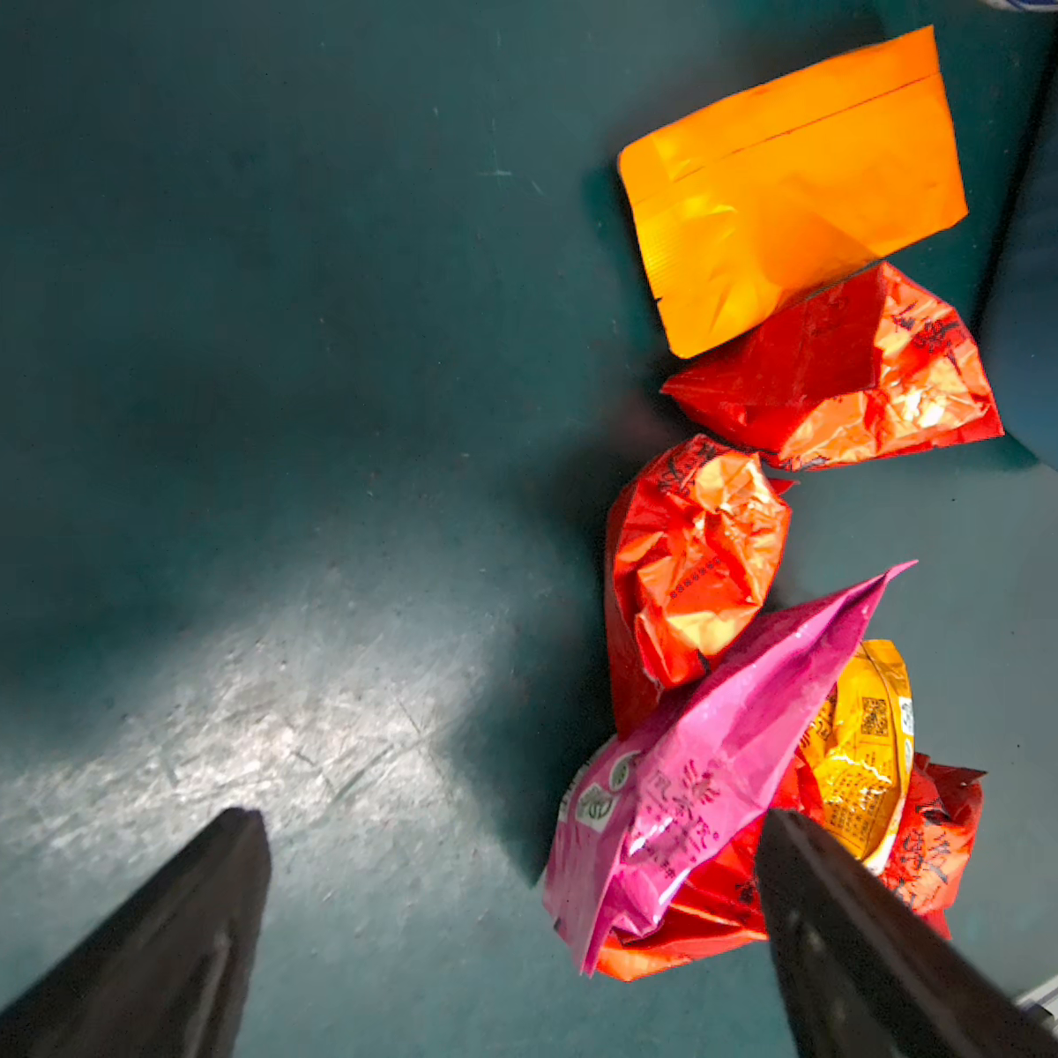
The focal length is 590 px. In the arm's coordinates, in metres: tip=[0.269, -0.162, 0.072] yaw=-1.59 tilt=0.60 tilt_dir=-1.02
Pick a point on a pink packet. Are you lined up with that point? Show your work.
Pink packet: pixel (679, 784)
Spot straight below the gripper: (392, 690)
Offset right in the picture ≈ 0.059 m
Offset up in the picture ≈ -0.020 m
Picture right, in the arm's axes = (cos(yaw), sin(yaw)) = (cos(-1.59), sin(-1.59)) = (-0.019, -1.000)
Picture up, in the arm's axes = (-sin(yaw), cos(yaw)) = (1.000, -0.019)
Move = offset right · picture right + offset up · picture up = 0.059 · (-0.019, -1.000) + (-0.020) · (1.000, -0.019) = (-0.021, -0.059) m
New position = tip + move = (0.269, -0.162) + (-0.021, -0.059) = (0.248, -0.221) m
Length of the move = √((-0.021)² + (-0.059)²) = 0.063 m
Lined up (within 0.02 m)? 0.063 ≥ 0.02, so no
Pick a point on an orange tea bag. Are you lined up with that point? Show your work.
Orange tea bag: pixel (802, 178)
Spot straight below the gripper: (392, 690)
Offset right in the picture ≈ 0.114 m
Offset up in the picture ≈ 0.126 m
Picture right, in the arm's axes = (cos(yaw), sin(yaw)) = (cos(-1.59), sin(-1.59)) = (-0.019, -1.000)
Picture up, in the arm's axes = (-sin(yaw), cos(yaw)) = (1.000, -0.019)
Move = offset right · picture right + offset up · picture up = 0.114 · (-0.019, -1.000) + 0.126 · (1.000, -0.019) = (0.124, -0.116) m
New position = tip + move = (0.269, -0.162) + (0.124, -0.116) = (0.393, -0.278) m
Length of the move = √(0.124² + (-0.116)²) = 0.170 m
Lined up (within 0.02 m)? 0.170 ≥ 0.02, so no
